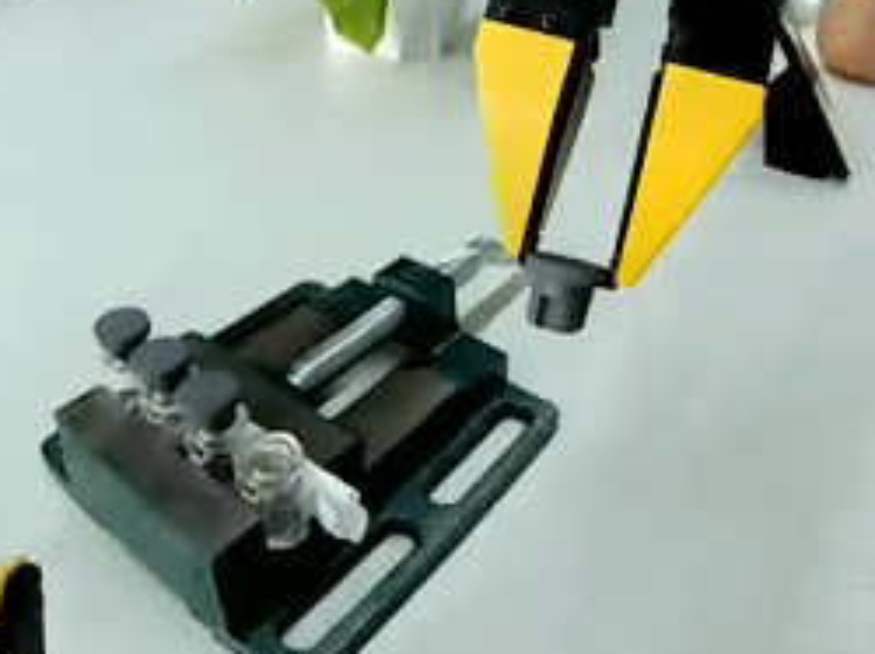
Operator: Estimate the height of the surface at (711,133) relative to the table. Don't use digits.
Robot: Sixteen centimetres.
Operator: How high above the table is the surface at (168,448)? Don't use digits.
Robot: Four centimetres.
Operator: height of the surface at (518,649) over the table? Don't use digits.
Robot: Zero centimetres.
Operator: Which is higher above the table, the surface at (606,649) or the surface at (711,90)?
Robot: The surface at (711,90).
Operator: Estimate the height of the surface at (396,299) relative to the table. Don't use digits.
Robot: Four centimetres.
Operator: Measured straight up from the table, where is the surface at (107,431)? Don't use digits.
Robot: Four centimetres.
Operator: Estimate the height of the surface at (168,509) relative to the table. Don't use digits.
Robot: Four centimetres.
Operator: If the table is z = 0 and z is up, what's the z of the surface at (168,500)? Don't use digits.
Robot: Four centimetres.
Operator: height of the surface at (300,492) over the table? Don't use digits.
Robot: Four centimetres.
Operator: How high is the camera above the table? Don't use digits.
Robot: Twenty centimetres.
